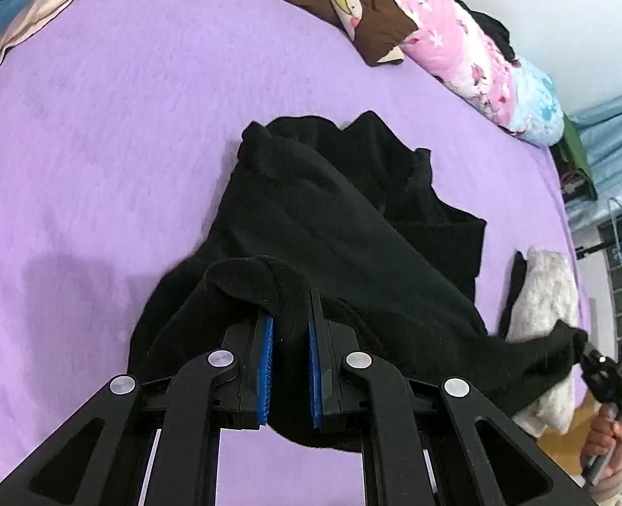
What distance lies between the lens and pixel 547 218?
2.977 feet

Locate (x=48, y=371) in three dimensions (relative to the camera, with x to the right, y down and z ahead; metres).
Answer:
(-0.246, 0.122, 0.209)

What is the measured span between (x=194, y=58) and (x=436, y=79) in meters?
0.710

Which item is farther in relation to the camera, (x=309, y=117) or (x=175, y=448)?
(x=309, y=117)

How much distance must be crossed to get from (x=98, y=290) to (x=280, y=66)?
442 mm

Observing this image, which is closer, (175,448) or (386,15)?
(175,448)

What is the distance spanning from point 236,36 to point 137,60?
0.616ft

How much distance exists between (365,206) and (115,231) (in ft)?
0.946

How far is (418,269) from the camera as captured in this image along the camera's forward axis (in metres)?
0.426

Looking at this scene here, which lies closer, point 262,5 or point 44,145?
point 44,145

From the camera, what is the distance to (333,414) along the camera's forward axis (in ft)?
0.216

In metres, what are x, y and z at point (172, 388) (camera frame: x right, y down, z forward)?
(-0.032, 0.033, 0.065)

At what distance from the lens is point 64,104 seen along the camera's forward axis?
271 mm

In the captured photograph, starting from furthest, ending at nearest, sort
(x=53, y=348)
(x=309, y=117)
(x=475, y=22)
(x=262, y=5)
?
(x=475, y=22), (x=262, y=5), (x=309, y=117), (x=53, y=348)

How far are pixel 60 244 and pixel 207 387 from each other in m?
0.292

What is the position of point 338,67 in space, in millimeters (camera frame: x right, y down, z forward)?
(61, -364, 550)

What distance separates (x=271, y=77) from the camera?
44.9 cm

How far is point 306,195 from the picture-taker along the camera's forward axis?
330 millimetres

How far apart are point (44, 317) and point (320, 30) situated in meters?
0.705

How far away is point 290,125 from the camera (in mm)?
380

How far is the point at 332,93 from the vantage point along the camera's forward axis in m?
0.513

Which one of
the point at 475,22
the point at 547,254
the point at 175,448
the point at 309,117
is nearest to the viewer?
the point at 175,448

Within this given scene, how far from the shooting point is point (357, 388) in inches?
2.92
